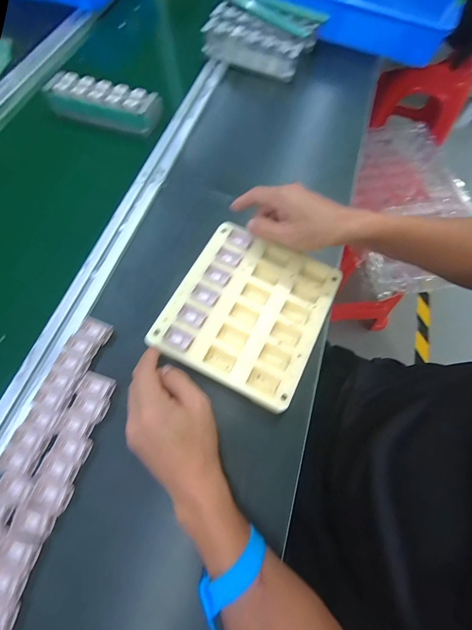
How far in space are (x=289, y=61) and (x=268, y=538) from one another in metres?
0.770

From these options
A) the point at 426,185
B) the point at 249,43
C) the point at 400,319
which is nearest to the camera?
the point at 249,43

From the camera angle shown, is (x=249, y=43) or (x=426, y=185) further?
(x=426, y=185)

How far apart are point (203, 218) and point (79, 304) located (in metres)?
0.211

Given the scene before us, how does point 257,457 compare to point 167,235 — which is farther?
point 167,235

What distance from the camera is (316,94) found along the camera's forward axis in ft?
2.183

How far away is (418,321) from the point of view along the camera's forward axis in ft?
3.876

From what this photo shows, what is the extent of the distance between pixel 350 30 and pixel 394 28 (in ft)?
0.280

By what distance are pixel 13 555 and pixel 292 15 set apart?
0.940 metres

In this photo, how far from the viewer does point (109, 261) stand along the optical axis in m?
0.420

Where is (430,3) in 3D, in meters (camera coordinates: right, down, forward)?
(0.498, -0.797, 0.777)

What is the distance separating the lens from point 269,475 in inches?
13.84

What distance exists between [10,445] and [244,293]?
29.9 centimetres

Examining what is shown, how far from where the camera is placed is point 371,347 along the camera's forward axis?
1.188 meters

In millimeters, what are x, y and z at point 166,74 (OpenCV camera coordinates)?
(-215, -745, 938)

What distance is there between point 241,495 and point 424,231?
0.358 metres

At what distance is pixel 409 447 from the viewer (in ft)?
0.967

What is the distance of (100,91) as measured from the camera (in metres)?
0.522

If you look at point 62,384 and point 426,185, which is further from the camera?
point 426,185

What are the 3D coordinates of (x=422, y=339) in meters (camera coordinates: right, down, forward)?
(0.719, 0.094, 1.172)

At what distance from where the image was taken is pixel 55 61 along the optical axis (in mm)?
661

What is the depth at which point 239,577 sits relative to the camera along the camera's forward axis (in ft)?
0.807

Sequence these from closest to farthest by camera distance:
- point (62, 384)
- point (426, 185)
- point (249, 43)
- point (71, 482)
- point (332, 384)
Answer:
point (71, 482), point (62, 384), point (332, 384), point (249, 43), point (426, 185)
